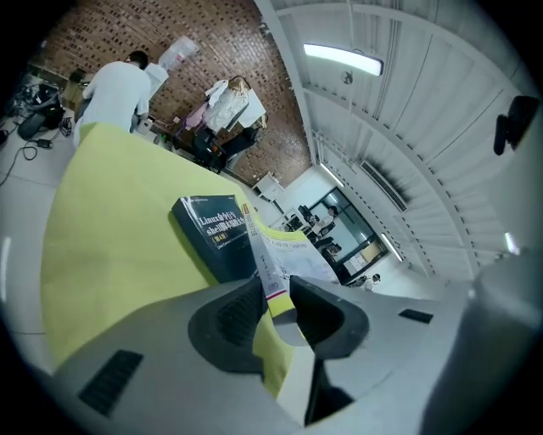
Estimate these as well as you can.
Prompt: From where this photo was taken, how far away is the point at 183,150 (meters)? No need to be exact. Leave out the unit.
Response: 1.96

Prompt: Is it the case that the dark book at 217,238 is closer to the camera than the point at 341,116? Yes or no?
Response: Yes.

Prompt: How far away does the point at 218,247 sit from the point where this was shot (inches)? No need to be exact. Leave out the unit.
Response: 8

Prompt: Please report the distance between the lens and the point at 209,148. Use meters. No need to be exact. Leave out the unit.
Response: 1.70

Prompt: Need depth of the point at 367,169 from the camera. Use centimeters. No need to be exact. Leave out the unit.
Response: 245

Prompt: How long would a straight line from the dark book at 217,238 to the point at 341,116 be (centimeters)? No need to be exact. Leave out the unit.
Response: 351

